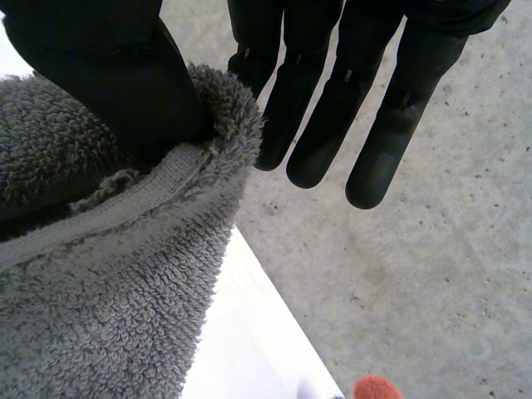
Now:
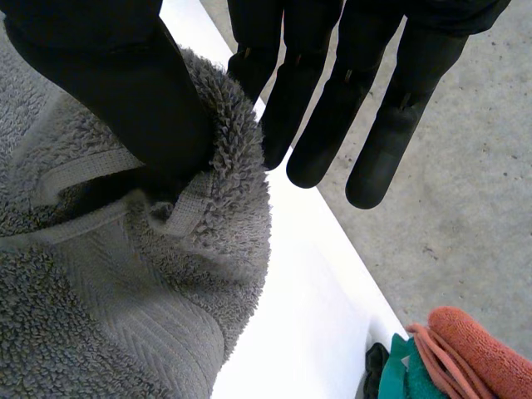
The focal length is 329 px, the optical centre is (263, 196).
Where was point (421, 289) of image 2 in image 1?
[349, 339]
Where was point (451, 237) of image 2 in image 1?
[376, 285]
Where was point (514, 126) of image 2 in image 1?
[426, 178]
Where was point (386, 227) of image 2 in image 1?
[314, 276]
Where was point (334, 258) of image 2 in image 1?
[259, 320]
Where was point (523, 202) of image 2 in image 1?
[437, 249]
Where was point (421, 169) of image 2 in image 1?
[344, 217]
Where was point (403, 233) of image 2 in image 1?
[330, 282]
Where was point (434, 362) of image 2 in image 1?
out of view
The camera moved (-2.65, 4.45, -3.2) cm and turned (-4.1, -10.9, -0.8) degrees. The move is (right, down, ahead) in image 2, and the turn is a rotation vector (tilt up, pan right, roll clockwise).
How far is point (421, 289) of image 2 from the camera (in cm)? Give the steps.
In image 1: (349, 339)
Lens distortion: small
Corrected for the turn = (349, 339) rotated by (4.1, 10.9, 0.8) degrees = (415, 322)
Disparity in y = 322 - 289 = 33 px
Pixels from centre = 322 - 196 = 126 px
Depth = (focal length * move down - pixels from centre * move ahead) / disparity = (329 * 4.45 - 126 * (-3.2)) / 33 = (1464.05 - (-403.2)) / 33 = 1867.25 / 33 = 56.6 cm
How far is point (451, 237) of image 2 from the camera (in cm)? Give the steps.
In image 1: (376, 285)
Lens distortion: small
Corrected for the turn = (376, 285) rotated by (4.1, 10.9, 0.8) degrees = (448, 269)
Disparity in y = 269 - 237 = 32 px
Pixels from centre = 269 - 196 = 73 px
Depth = (focal length * move down - pixels from centre * move ahead) / disparity = (329 * 4.45 - 73 * (-3.2)) / 32 = (1464.05 - (-233.6)) / 32 = 1697.65 / 32 = 53.1 cm
